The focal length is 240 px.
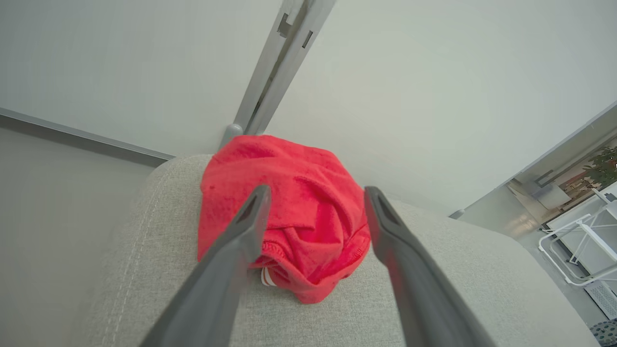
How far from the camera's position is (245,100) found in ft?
1.52

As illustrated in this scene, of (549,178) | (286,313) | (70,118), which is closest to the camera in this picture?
(286,313)

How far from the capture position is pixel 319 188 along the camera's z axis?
17.0 centimetres

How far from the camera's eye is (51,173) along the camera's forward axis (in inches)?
18.04

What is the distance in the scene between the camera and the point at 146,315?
0.15m

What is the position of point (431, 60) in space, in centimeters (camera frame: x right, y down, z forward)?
(22.5, -24.2, 43.8)

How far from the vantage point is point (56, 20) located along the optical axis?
0.36m

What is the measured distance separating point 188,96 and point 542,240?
3620 mm

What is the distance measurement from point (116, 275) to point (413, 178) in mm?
641

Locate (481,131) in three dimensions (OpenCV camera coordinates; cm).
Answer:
(42.4, -14.8, 58.4)

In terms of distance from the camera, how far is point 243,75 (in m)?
0.44

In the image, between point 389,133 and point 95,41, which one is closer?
point 95,41

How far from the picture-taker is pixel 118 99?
45.3cm

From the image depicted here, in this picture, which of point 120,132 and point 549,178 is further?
point 549,178

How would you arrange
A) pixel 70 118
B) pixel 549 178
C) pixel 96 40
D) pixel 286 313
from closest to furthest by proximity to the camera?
pixel 286 313
pixel 96 40
pixel 70 118
pixel 549 178

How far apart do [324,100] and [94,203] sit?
0.49 meters

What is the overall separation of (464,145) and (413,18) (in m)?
0.35

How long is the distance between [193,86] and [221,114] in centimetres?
6.8

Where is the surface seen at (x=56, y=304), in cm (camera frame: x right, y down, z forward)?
(-37.7, 16.8, 34.2)

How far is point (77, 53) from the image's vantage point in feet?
1.29

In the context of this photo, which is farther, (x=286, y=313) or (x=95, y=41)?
(x=95, y=41)

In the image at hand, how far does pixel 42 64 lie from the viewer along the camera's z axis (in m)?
0.40

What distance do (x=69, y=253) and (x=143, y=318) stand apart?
1.270 feet
